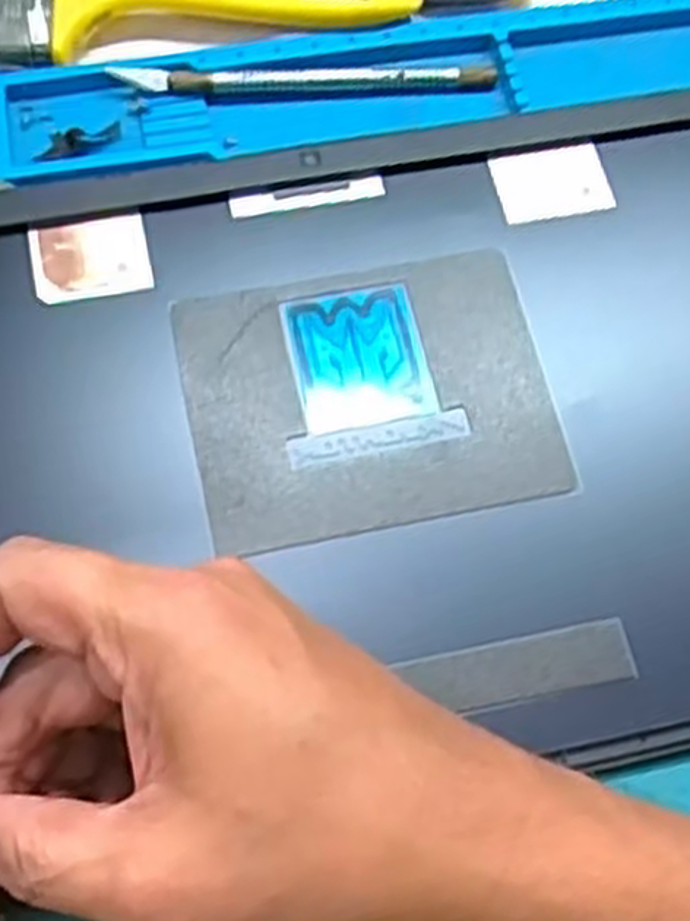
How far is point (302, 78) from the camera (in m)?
0.44
